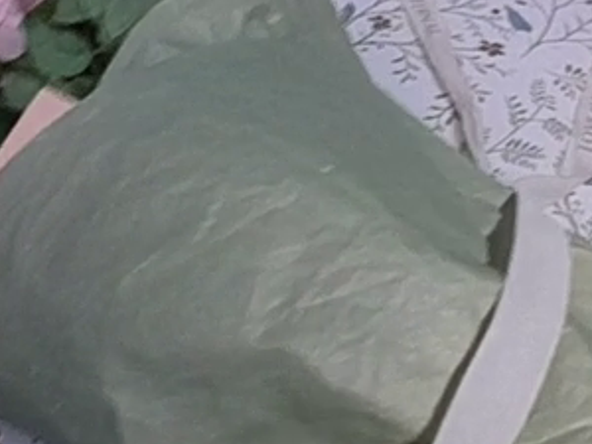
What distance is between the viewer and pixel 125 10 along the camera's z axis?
0.891 ft

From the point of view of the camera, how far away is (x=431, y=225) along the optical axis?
211mm

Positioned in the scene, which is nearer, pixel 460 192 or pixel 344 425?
pixel 344 425

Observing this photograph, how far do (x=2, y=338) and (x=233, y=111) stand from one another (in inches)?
3.95

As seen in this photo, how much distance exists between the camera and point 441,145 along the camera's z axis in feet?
0.870

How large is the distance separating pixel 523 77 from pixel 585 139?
5.9cm

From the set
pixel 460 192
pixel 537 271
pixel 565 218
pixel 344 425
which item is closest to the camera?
pixel 344 425

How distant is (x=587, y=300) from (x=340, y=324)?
0.098 meters

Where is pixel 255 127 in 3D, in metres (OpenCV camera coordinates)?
(-0.013, -0.030, 0.211)

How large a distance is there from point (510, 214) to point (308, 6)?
0.461 feet

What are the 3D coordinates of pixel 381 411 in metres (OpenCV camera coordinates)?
(0.023, 0.052, 0.177)

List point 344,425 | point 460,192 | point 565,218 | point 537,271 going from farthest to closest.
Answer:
point 565,218
point 460,192
point 537,271
point 344,425

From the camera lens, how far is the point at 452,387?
0.181 metres

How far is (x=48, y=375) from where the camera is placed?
18.1cm

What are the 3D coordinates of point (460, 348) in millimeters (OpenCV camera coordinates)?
(47, 36, 186)

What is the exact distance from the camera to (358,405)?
17.8 cm

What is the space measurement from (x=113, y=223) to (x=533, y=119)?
10.96 inches

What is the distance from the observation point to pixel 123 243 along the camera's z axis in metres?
0.186

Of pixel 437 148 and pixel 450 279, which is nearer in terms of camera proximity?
pixel 450 279

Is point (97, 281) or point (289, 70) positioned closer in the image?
point (97, 281)

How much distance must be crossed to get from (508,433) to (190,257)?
0.338 ft

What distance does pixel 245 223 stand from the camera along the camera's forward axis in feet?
0.633

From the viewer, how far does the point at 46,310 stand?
0.180 meters
